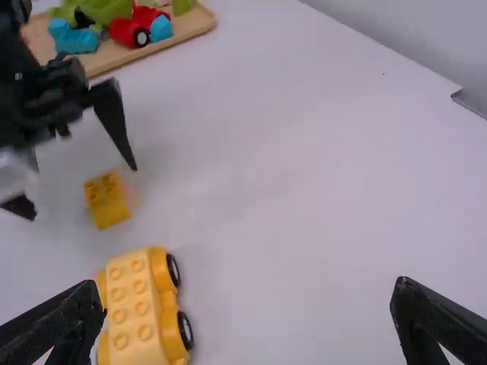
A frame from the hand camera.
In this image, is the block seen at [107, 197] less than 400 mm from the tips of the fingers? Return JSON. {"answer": true}
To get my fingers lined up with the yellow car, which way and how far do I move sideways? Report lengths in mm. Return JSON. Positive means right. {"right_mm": -63}
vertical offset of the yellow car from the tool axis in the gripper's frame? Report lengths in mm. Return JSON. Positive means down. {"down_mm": 98}
